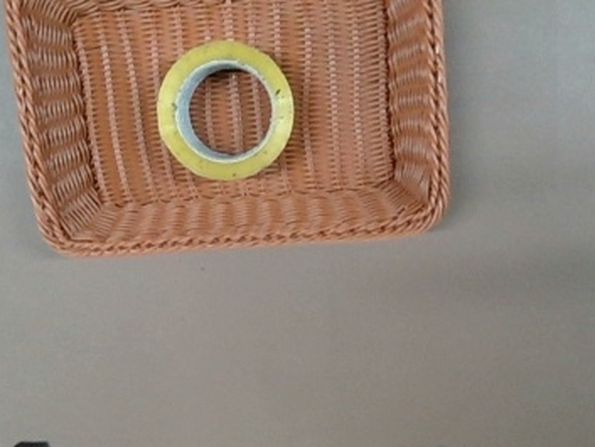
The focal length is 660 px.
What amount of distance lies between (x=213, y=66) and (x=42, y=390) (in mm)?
356

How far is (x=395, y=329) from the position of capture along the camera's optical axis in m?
0.62

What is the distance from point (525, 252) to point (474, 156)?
0.333 ft

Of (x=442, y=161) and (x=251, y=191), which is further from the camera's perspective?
(x=251, y=191)

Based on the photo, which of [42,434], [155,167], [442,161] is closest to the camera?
[442,161]

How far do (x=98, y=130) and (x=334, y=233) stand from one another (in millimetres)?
233

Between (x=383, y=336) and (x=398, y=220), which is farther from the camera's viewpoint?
(x=383, y=336)

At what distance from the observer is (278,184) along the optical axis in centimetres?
59.5

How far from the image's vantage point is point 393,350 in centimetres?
62.2

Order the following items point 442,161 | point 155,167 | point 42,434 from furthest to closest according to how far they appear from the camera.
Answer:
1. point 42,434
2. point 155,167
3. point 442,161

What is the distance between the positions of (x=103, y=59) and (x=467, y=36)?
1.056 feet

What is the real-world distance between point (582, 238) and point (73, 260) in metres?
0.47

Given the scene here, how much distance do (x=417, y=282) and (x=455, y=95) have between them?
0.17 m

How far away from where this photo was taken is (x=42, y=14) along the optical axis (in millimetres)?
542

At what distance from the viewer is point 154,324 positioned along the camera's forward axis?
62.1cm

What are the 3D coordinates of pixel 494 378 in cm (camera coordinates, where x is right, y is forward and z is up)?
(18.8, 62.5, -14.8)

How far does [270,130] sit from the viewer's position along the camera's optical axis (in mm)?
542

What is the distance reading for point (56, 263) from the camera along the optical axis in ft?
2.01

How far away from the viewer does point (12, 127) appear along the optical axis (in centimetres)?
59.3

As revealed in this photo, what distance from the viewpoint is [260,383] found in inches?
24.75

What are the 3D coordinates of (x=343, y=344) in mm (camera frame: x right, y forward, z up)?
(43, 622, -116)

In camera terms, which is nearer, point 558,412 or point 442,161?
point 442,161

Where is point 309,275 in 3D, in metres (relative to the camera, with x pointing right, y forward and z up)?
(0.011, 0.612, -0.049)
